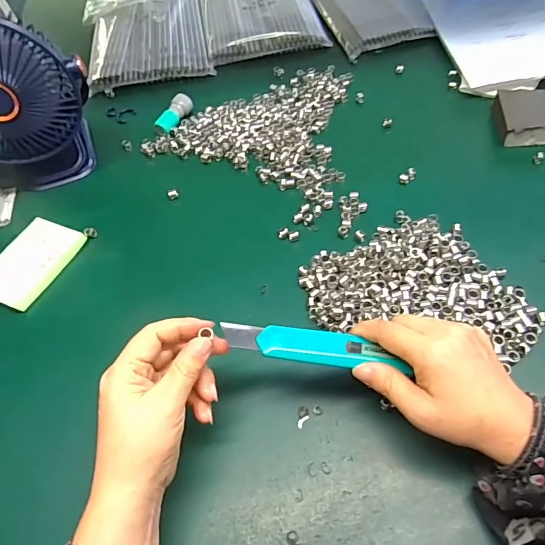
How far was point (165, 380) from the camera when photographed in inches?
11.61

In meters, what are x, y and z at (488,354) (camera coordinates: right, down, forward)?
(0.144, 0.054, 0.275)

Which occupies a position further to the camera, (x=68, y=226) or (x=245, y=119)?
(x=245, y=119)

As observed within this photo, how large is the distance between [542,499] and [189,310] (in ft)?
1.027

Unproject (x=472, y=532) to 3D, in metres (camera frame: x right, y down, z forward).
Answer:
(0.136, 0.177, 0.283)

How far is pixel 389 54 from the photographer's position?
63.8 cm

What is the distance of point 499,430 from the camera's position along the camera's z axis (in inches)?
9.80

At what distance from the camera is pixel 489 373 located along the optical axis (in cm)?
26.5

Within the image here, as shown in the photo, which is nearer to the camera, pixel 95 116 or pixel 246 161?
pixel 246 161

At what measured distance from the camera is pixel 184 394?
0.963ft

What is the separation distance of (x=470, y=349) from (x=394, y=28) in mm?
573

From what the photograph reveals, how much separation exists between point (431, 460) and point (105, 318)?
0.316 m

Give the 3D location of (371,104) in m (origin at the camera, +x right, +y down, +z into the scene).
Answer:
(0.134, -0.227, 0.569)

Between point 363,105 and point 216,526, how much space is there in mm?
501

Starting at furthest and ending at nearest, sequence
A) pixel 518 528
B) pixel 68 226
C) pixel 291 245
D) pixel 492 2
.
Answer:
pixel 492 2
pixel 68 226
pixel 291 245
pixel 518 528

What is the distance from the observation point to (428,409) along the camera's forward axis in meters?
0.261

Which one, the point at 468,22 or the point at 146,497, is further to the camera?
the point at 468,22

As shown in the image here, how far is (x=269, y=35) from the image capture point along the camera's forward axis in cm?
67.6

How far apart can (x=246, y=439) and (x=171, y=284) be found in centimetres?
17.5

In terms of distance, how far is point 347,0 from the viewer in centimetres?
71.0

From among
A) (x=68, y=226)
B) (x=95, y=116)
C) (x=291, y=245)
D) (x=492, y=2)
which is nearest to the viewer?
(x=291, y=245)

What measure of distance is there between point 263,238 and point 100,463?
0.256 meters

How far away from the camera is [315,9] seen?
708mm
